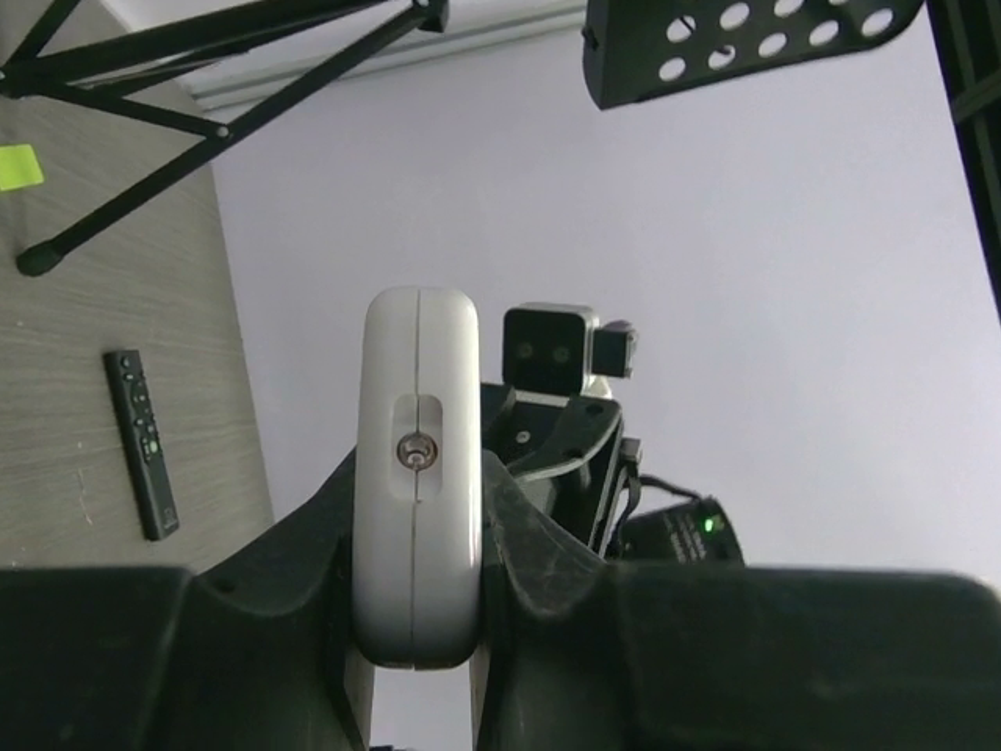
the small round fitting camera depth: 4 in
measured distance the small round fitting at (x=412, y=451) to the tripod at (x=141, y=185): 16 in
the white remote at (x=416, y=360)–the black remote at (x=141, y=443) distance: 19 in
